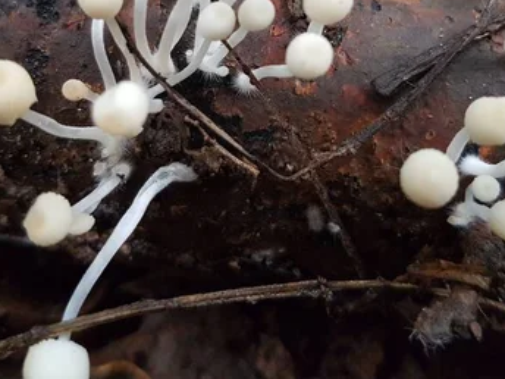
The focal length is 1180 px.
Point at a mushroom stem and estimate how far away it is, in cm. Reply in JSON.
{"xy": [124, 234], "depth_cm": 13.8}
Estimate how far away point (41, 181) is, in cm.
14.9
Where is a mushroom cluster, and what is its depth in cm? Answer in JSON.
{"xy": [486, 177], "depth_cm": 13.8}
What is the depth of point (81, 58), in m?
0.144
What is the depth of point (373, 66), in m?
0.146
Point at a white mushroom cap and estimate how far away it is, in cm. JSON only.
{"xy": [3, 91], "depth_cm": 12.3}
